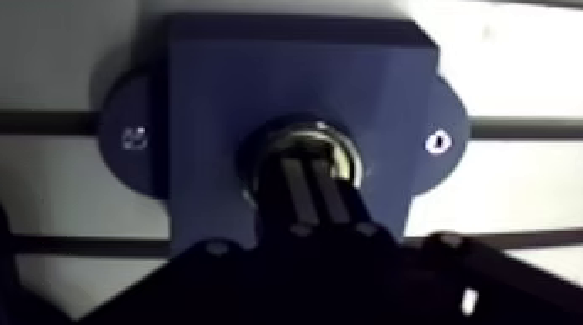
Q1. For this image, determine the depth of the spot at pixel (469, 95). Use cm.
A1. 21.2 cm

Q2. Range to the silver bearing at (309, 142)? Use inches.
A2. 7.0 in

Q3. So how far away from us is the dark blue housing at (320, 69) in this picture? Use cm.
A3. 17.3 cm

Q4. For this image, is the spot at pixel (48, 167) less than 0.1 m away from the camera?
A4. nope

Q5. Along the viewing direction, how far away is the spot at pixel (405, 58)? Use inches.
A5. 6.9 in

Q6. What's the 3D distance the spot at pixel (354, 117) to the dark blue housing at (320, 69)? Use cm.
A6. 1.7 cm

